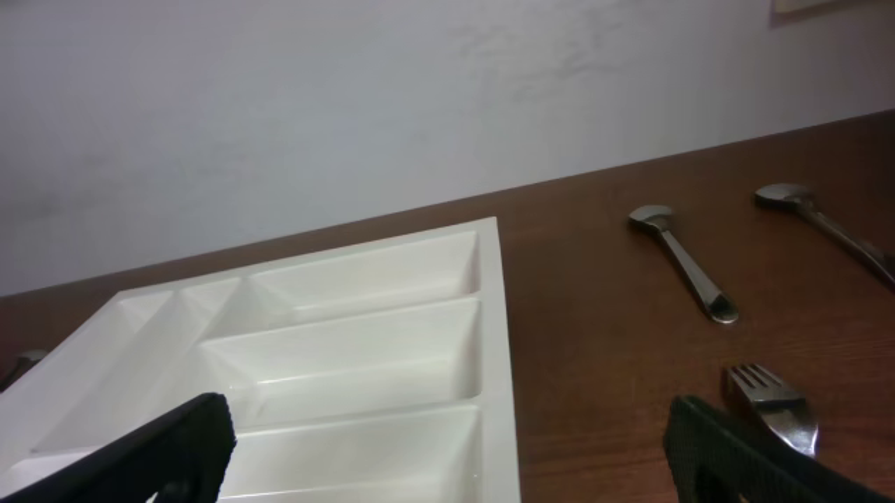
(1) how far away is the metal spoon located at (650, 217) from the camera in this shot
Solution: about 44.4cm
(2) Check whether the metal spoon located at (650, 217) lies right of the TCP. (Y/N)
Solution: Y
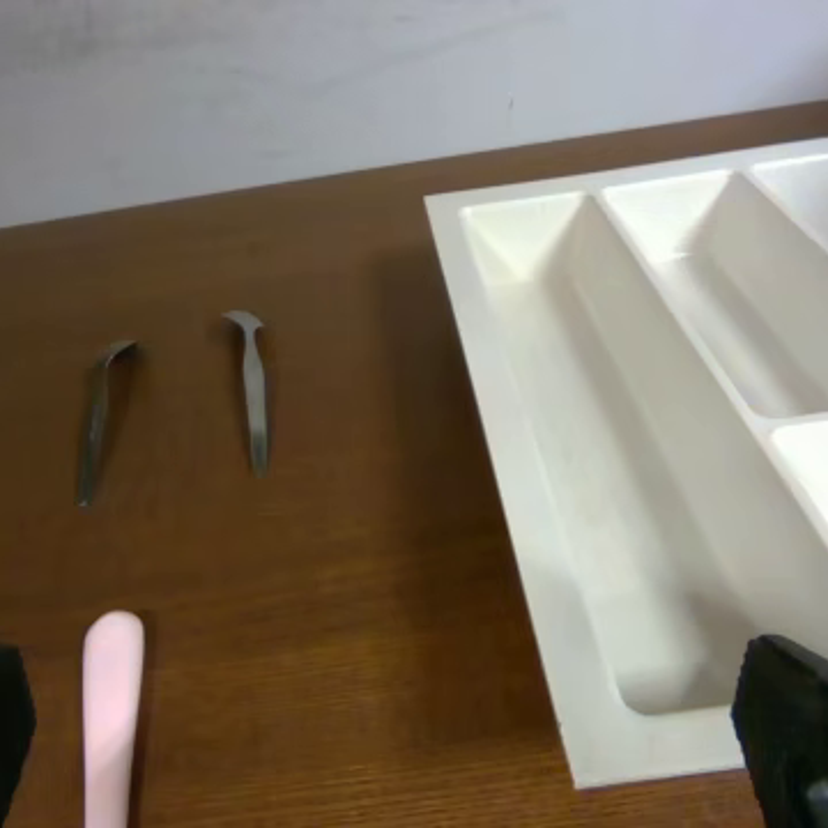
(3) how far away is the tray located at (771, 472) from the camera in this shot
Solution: about 24.2cm
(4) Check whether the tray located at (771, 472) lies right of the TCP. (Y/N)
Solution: Y
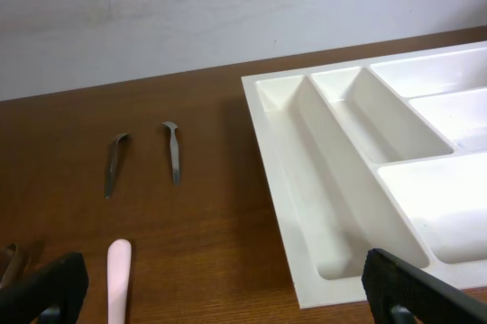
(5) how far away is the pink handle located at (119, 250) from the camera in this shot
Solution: about 27.4cm
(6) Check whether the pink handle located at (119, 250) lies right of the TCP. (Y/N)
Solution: N
